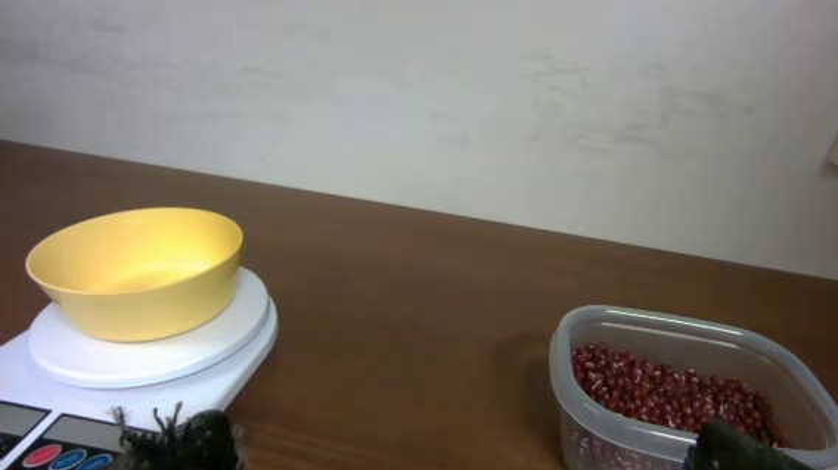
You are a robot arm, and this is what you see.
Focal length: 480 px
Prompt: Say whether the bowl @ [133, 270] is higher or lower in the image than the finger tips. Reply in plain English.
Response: The bowl @ [133, 270] is higher in the image.

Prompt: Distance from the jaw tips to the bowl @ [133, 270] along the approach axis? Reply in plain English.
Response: About 247 mm.

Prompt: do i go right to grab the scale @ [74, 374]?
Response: Nope

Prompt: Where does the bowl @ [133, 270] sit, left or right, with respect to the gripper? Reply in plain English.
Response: I'd say left.

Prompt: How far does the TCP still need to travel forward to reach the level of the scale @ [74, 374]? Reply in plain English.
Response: About 152 mm along the axis.

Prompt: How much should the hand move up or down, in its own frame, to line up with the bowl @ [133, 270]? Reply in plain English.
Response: Move 80 mm down.

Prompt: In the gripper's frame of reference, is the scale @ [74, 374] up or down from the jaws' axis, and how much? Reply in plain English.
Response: Go 103 mm down.

